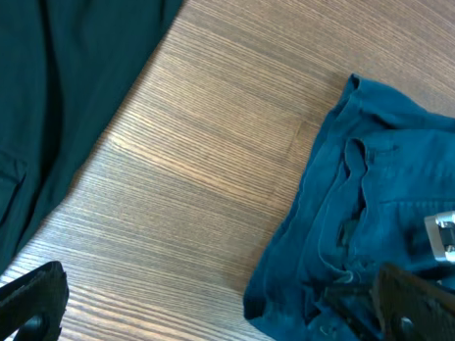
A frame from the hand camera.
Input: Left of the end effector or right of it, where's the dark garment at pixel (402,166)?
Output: Right.
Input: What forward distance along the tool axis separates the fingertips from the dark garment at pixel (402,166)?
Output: 8.3 in.
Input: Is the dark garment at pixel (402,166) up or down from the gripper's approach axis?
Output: Down.
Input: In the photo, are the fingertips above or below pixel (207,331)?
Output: Above.
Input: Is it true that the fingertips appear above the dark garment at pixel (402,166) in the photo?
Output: No.
